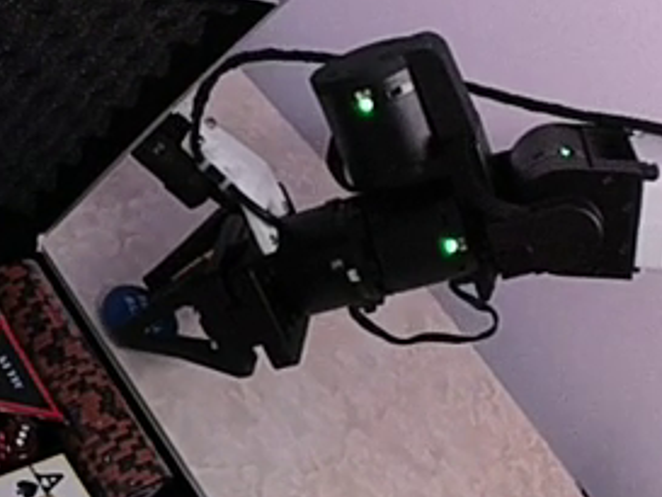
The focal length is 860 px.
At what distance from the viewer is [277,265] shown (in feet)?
1.469

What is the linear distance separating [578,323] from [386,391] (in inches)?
10.69

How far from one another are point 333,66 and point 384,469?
29.7 centimetres

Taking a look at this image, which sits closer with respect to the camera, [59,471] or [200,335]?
[59,471]

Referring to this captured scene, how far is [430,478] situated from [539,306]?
0.952 ft

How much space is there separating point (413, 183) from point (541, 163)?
0.065 m

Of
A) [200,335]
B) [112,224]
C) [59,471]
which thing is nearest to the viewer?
[59,471]

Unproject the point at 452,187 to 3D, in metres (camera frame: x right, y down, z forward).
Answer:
(0.058, -0.029, 0.410)

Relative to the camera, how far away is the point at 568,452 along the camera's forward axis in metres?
0.844

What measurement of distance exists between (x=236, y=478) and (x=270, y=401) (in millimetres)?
76

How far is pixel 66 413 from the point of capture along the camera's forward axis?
393mm

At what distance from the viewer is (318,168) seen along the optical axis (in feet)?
2.723

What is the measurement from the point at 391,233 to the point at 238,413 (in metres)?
0.165

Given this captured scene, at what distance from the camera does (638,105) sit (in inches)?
30.20

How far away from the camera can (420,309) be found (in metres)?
0.771

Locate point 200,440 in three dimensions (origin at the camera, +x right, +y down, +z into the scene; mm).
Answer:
(-75, 111, 485)

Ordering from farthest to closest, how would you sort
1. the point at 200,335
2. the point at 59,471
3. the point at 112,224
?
1. the point at 112,224
2. the point at 200,335
3. the point at 59,471

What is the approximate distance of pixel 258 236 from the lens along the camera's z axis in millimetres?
443

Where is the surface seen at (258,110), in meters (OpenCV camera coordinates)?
(-0.069, -0.136, 0.837)

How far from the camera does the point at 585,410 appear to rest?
830mm

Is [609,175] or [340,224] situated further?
[340,224]

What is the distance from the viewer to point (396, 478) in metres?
0.583
